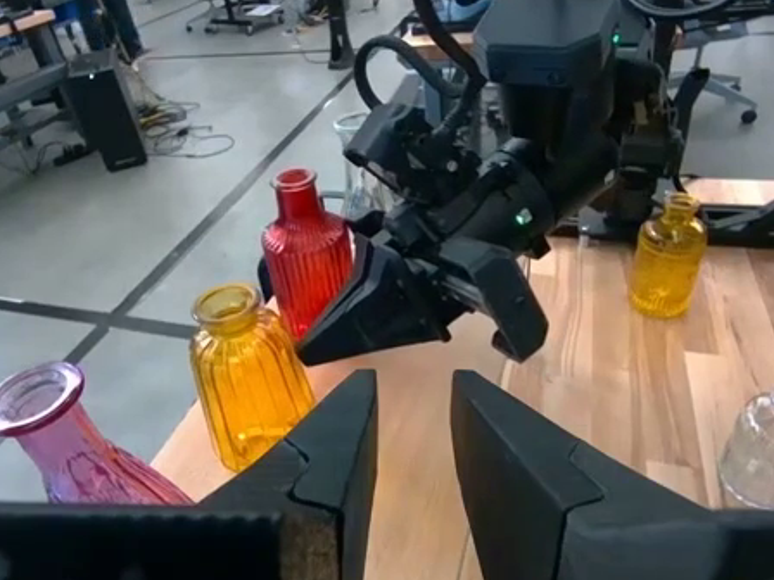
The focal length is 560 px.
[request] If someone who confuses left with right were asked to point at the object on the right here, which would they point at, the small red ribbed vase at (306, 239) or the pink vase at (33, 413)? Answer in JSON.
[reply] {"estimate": "the pink vase"}
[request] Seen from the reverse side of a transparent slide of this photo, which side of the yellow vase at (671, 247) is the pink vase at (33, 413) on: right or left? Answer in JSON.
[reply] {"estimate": "right"}
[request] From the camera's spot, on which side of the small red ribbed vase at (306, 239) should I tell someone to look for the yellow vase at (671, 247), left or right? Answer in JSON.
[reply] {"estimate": "right"}
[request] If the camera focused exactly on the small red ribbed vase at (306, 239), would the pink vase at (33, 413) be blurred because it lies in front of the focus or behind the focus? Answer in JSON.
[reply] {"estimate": "in front of the focus"}
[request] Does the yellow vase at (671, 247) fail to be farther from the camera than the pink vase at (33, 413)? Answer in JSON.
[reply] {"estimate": "no"}
